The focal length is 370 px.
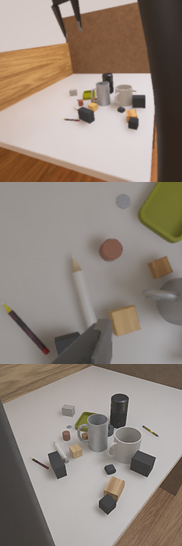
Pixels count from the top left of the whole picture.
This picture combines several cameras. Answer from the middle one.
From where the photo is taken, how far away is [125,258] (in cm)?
52.6

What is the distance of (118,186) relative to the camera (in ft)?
1.75

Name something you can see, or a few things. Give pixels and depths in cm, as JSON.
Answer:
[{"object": "pen", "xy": [26, 330], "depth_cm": 49.7}, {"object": "block", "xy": [124, 320], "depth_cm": 48.5}, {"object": "marker", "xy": [82, 293], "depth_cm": 50.0}, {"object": "cylinder", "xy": [110, 250], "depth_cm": 49.3}]

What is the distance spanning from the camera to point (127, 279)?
1.718ft

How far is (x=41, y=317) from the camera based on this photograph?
1.667 feet

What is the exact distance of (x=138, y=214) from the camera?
526 millimetres

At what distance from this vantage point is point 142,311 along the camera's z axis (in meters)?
0.52

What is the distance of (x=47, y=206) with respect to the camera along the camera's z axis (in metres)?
0.52
